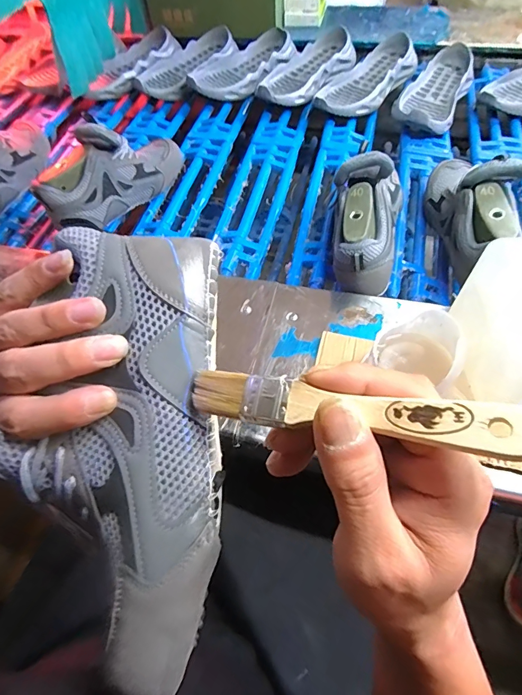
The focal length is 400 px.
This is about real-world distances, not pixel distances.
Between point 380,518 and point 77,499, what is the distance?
165 millimetres

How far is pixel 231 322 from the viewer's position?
21.12 inches

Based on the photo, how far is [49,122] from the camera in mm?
902

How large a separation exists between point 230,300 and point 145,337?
0.33 metres

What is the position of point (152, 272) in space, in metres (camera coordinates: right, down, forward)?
(-0.064, -0.045, 0.239)

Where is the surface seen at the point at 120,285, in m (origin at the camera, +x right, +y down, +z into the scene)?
(-0.081, -0.036, 0.234)

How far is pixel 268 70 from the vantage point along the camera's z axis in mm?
907

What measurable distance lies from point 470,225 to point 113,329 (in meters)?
0.48

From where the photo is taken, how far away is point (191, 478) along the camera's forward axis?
22.4 cm

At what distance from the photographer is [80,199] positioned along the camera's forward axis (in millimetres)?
618

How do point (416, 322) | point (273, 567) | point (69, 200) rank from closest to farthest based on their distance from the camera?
point (416, 322) → point (273, 567) → point (69, 200)

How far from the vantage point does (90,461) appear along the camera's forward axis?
22.4cm

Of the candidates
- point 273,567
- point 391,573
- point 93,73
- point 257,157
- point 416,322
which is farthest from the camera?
point 93,73

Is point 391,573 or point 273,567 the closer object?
point 391,573

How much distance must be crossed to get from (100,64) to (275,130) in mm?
449

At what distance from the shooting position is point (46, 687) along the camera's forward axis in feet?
0.80

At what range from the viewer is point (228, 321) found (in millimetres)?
537

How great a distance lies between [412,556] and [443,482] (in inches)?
1.32

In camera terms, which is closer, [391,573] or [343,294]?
[391,573]

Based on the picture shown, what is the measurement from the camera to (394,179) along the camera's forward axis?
0.63 m

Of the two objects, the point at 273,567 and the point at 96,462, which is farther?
the point at 273,567

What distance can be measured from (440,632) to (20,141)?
969mm

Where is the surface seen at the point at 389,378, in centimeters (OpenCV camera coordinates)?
(5.8, 1.4, 18.4)
